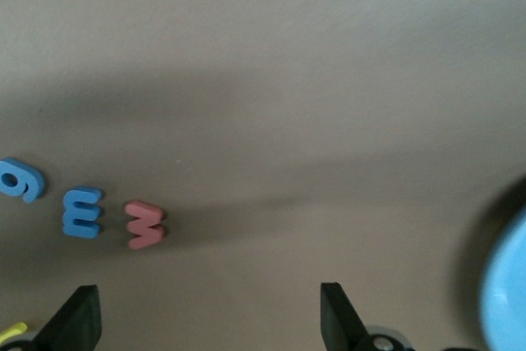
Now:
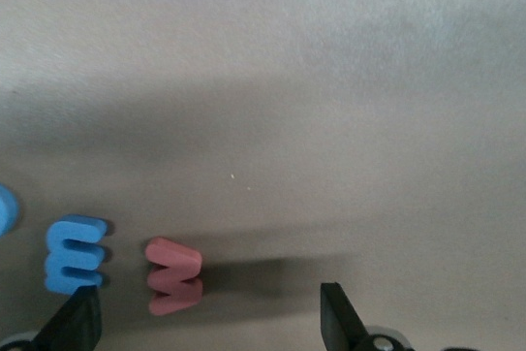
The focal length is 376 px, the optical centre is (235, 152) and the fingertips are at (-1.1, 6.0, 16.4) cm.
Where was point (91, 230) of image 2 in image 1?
[91, 195]
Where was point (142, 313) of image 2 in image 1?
[123, 247]
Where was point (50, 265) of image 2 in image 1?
[66, 218]
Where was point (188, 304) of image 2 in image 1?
[154, 241]
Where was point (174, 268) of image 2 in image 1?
[144, 219]
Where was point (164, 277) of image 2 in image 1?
[137, 225]
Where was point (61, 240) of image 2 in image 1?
[72, 202]
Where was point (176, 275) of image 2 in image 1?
[145, 223]
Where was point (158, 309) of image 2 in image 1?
[134, 245]
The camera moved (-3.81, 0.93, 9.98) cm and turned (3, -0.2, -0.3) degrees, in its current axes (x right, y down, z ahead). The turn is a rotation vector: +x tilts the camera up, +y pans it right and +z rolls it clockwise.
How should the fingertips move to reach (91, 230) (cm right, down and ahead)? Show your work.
In image 1: (91, 195)
Lens distortion: small
Without the rotation = (91, 195) rotated by (-3, 0.2, 0.3) degrees = (91, 214)
Parallax in y = 214 − 230 = -16 px
Pixels from centre = 214 − 152 = 62 px
Depth = (focal length × move down − pixels from centre × move ahead) / parallax = (376 × 0.93 − 62 × 9.98) / (-16) = (349.68 − 618.76) / (-16) = -269.08 / (-16) = 16.8 cm
Right of the camera = (x − centre x) × depth / focal length = (91 − 235) × 16.8 / 376 = -6.4 cm
Down from the camera = (y − centre y) × depth / focal length = (230 − 152) × 16.8 / 376 = 3.5 cm
From the fingertips = (right, down, depth) − fingertips = (-6.4, 3.5, 16.8) − (-1.1, 6.0, 16.4) = (-5.3, -2.5, 0.4) cm
Would closing now pinch that exact spot? no
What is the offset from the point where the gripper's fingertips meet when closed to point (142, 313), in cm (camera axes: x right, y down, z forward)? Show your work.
In image 1: (123, 247)
Lens distortion: small
Without the rotation = (123, 247) rotated by (-3, 0.2, 0.3) degrees = (122, 268)
Parallax in y = 268 − 313 = -45 px
Pixels from centre = 268 − 152 = 116 px
Depth = (focal length × move down − pixels from centre × move ahead) / parallax = (376 × 0.93 − 116 × 9.98) / (-45) = (349.68 − 1157.68) / (-45) = -808 / (-45) = 18.0 cm
Right of the camera = (x − centre x) × depth / focal length = (142 − 235) × 18.0 / 376 = -4.5 cm
Down from the camera = (y − centre y) × depth / focal length = (313 − 152) × 18.0 / 376 = 7.7 cm
From the fingertips = (right, down, depth) − fingertips = (-4.5, 7.7, 18.0) − (-1.1, 6.0, 16.4) = (-3.4, 1.7, 1.6) cm
Would closing now pinch that exact spot? no
